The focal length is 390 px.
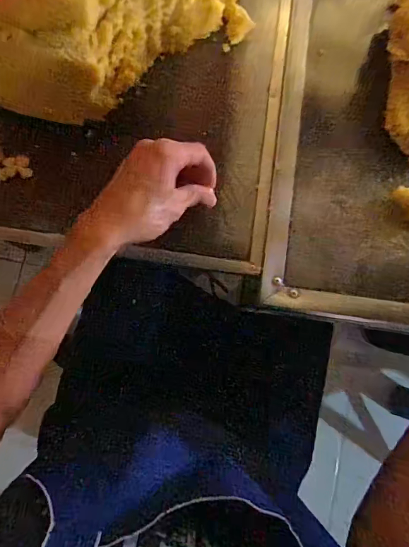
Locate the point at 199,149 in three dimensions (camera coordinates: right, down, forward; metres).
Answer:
(-0.005, -0.115, 0.368)

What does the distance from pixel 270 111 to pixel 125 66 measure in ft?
0.547

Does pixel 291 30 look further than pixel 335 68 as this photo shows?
No

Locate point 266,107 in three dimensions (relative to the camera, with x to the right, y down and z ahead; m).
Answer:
(0.068, -0.187, 0.457)

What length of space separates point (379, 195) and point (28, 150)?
0.388 m

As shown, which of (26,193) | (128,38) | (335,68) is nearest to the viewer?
(128,38)

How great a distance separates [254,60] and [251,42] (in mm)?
24

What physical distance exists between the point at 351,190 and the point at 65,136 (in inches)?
12.81

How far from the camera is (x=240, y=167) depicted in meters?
0.450

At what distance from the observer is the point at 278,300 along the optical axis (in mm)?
423

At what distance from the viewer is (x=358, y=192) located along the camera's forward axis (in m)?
0.439

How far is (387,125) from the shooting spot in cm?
43.9

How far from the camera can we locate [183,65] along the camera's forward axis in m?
0.470

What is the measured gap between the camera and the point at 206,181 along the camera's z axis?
1.273 ft

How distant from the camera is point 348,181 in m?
0.442

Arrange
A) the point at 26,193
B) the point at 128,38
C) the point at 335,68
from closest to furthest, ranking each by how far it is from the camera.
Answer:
1. the point at 128,38
2. the point at 26,193
3. the point at 335,68

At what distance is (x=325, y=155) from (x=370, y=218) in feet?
0.280

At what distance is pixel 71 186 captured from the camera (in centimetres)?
47.1

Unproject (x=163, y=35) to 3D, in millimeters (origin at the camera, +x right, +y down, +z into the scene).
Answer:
(-47, -269, 447)

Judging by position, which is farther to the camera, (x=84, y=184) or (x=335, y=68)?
(x=335, y=68)

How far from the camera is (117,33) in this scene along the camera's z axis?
1.266 ft

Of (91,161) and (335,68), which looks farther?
(335,68)

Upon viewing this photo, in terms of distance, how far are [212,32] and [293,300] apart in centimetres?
32.5
